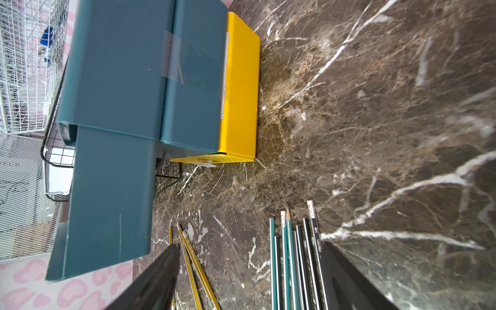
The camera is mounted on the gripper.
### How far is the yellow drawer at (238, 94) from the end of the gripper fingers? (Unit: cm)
21.4 centimetres

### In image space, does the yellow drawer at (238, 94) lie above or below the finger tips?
above

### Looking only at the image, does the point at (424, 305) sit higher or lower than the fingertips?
lower

